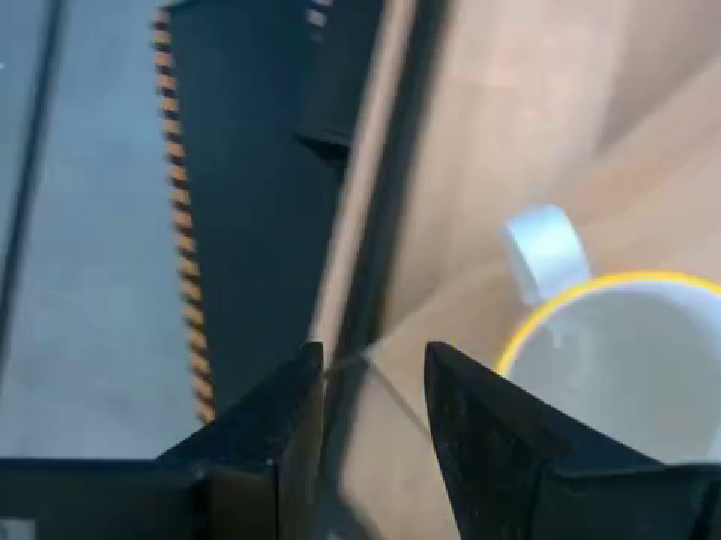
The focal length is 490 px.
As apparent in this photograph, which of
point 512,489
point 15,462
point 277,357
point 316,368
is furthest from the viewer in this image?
point 277,357

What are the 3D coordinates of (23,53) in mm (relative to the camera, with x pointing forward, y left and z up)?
(1414, 1035, 666)

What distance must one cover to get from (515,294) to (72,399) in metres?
1.457

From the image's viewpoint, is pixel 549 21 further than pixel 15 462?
Yes

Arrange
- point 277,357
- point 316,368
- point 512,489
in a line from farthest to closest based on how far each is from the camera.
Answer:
point 277,357 → point 316,368 → point 512,489

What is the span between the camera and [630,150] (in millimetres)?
250

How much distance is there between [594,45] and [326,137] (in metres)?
0.175

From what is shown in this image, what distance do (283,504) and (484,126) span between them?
291 mm

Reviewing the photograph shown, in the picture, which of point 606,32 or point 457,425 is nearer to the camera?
point 457,425

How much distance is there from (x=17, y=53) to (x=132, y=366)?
3.403 ft

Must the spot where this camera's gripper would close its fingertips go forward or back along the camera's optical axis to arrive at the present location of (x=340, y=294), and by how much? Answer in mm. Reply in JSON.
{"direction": "forward", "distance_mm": 210}

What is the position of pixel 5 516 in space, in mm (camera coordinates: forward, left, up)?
(34, 27, -19)

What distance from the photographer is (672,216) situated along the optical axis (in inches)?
9.75

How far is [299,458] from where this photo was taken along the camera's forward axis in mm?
71

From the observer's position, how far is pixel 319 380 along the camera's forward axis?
0.290 feet

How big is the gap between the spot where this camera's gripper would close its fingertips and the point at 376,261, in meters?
0.207

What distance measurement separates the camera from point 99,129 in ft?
4.451

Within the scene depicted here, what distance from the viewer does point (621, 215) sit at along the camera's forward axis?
0.248 meters

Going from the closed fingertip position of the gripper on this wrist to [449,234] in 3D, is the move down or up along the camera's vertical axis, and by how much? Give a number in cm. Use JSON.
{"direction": "up", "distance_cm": 4.2}

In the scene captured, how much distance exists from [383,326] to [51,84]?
1563 millimetres

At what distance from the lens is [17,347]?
138.7cm

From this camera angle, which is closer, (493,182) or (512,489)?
(512,489)

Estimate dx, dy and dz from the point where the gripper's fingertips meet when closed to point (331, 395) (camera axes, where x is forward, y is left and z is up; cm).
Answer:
(20.5, 2.2, -6.1)

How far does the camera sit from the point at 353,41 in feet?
1.150

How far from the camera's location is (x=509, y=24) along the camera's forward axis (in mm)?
309

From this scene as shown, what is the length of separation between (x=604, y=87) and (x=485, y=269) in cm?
13.8

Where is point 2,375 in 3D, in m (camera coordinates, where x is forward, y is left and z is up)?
(1.393, 1.092, -0.323)
